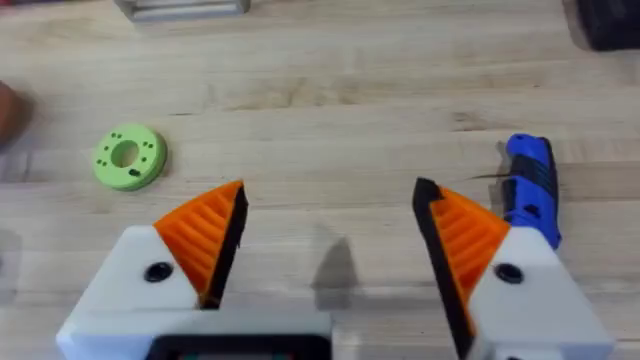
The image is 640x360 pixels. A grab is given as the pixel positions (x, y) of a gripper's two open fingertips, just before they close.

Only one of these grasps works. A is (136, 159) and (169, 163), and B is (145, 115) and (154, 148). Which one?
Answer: A

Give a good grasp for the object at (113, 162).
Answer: [[106, 194], [131, 160]]

